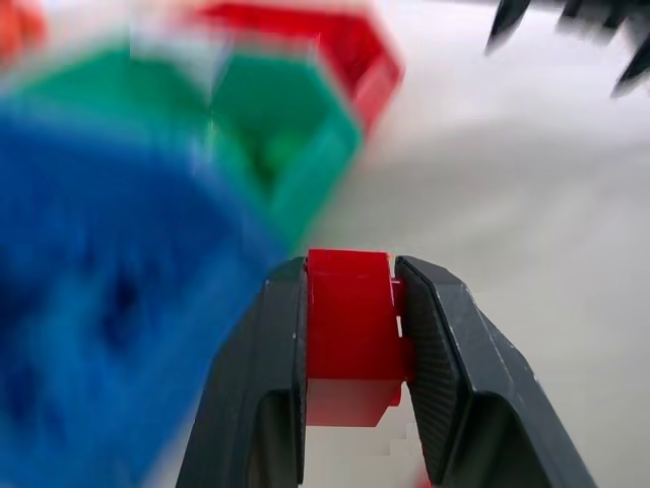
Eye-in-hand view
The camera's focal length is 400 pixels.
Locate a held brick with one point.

(347, 329)

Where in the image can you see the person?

I can't see the person here.

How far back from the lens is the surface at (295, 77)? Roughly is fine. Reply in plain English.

Measured from the camera, the surface at (295, 77) is 25 cm away.

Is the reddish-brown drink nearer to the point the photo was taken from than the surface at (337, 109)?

This photo doesn't show any reddish-brown drink.

